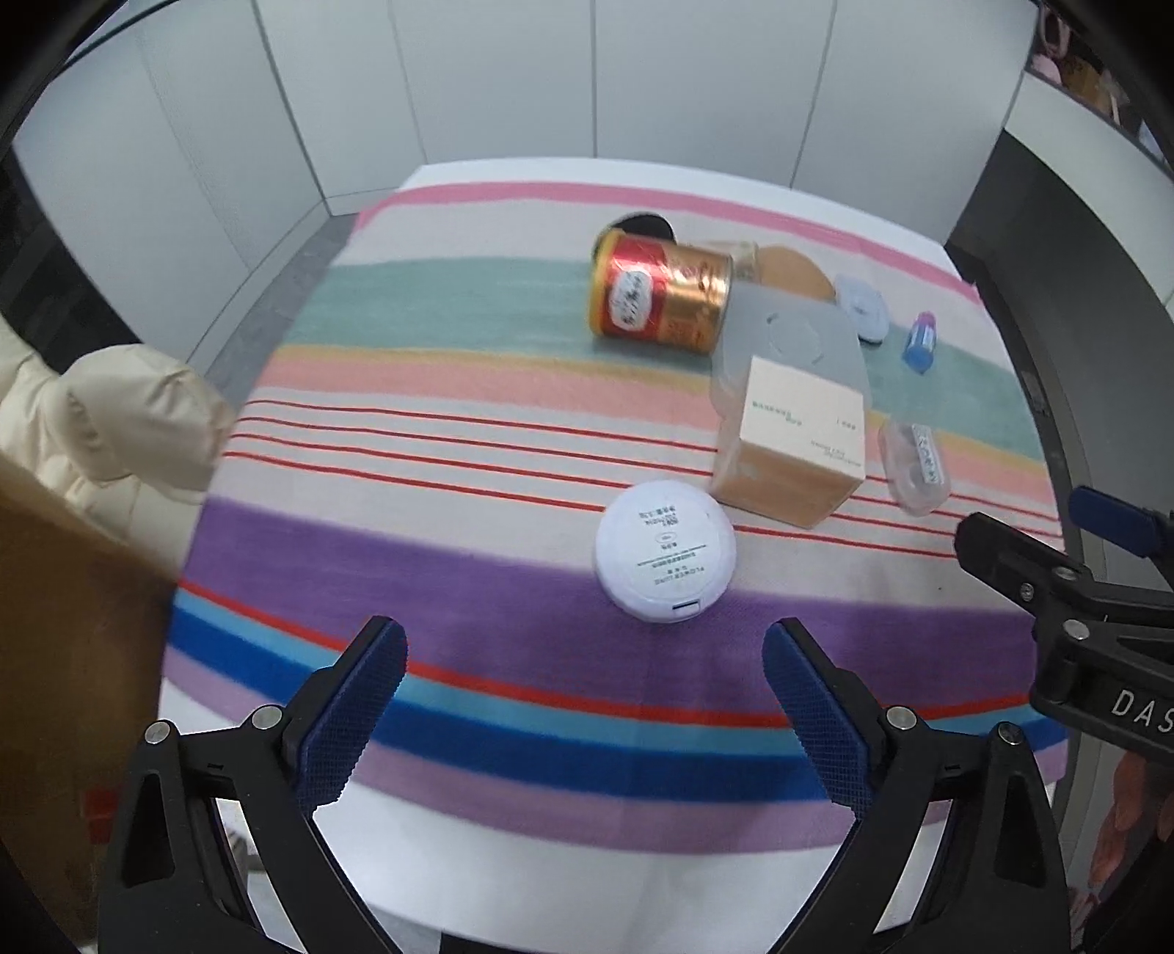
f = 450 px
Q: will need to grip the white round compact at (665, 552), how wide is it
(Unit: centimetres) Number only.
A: 5.5
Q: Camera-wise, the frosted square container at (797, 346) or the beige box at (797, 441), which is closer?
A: beige box
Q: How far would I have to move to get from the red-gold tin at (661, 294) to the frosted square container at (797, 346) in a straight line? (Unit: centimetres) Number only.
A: 7.3
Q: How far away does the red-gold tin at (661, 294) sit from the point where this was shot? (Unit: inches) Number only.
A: 7.2
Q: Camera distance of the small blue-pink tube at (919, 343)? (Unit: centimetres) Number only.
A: 21.3
